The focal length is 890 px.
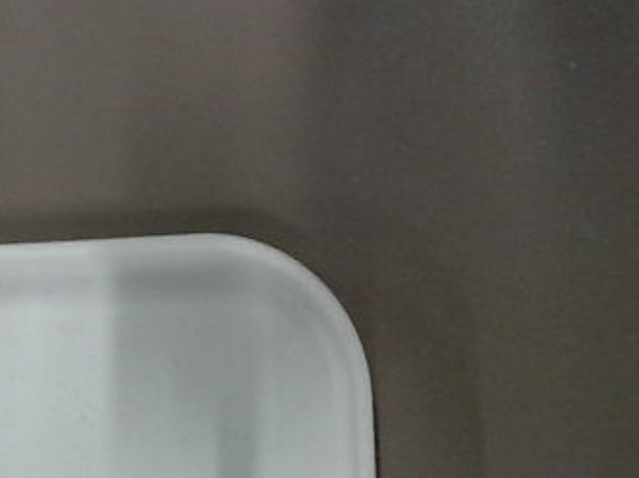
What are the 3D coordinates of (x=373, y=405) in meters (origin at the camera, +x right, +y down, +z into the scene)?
(0.012, 0.036, 0.195)

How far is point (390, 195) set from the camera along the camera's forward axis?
19.6 centimetres

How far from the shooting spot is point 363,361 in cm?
19.4

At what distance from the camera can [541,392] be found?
18.8 cm

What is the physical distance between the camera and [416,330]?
19.4 cm

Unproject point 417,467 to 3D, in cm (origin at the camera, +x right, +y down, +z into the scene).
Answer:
(2.1, 4.8, 19.2)

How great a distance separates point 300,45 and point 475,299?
70mm

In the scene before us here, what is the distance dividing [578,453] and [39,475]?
0.388 ft

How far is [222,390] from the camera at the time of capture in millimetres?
200

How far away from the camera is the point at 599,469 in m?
0.18

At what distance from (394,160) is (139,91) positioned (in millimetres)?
62

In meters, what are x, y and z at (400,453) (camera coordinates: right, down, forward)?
(0.017, 0.046, 0.193)

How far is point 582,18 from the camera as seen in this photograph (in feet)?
0.62

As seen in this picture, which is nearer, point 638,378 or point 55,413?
point 638,378

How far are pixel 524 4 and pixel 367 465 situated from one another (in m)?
0.11

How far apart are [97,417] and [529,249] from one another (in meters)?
0.10

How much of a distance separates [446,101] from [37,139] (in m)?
0.10

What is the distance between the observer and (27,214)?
0.21 m

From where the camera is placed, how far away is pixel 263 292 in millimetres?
199

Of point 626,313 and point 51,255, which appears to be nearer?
point 626,313

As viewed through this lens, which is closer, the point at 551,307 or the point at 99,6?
the point at 551,307
